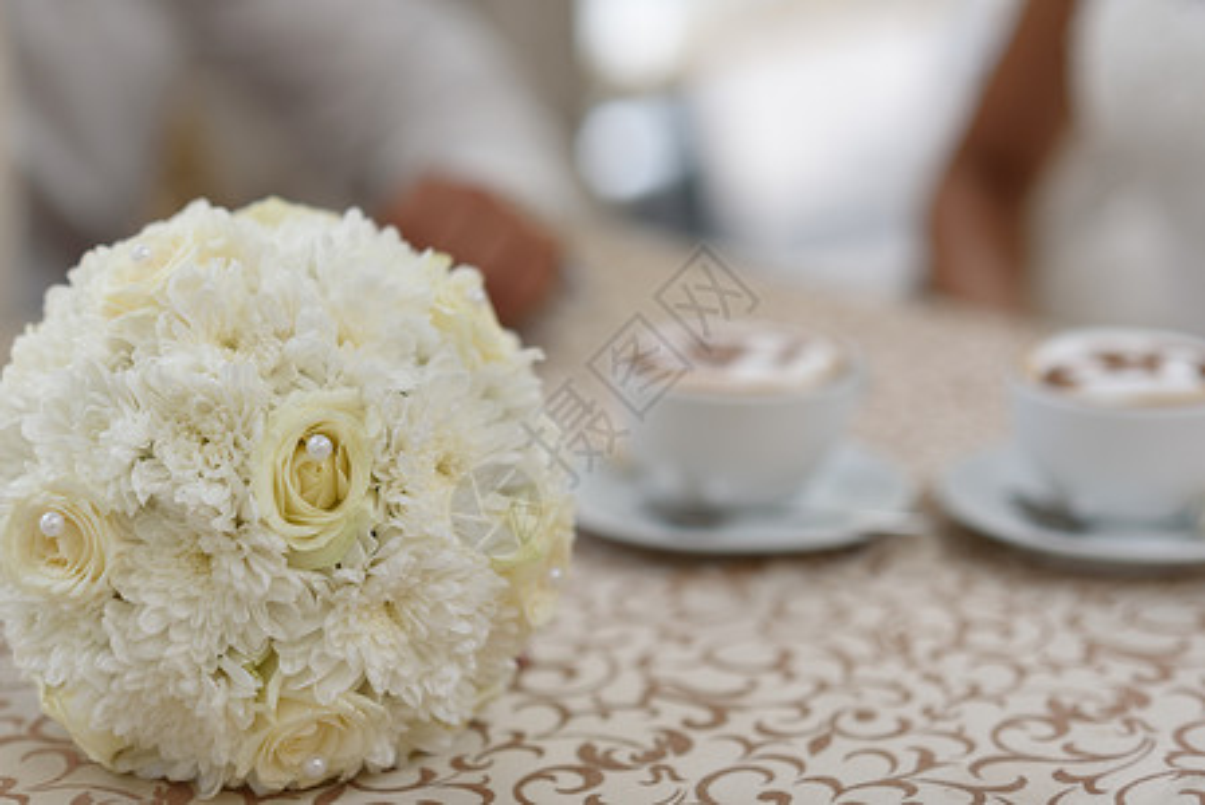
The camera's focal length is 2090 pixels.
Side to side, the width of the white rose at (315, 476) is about 37mm.
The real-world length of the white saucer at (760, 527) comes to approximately 145mm.
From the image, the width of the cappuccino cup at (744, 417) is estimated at 104mm.
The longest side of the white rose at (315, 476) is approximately 56mm.
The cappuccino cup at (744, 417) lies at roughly 872mm from the camera.
